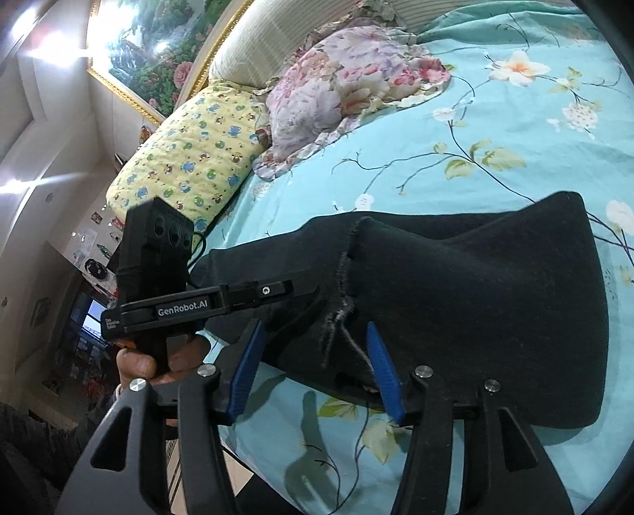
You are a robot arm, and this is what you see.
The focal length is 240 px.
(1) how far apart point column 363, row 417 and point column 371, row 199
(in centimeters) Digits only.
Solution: 20.9
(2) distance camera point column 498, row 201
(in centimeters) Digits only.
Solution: 14.3
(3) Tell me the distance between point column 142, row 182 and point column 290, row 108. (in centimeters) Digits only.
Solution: 41.2
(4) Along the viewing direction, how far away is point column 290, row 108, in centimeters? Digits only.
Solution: 44.6
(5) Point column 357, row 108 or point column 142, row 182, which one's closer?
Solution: point column 357, row 108
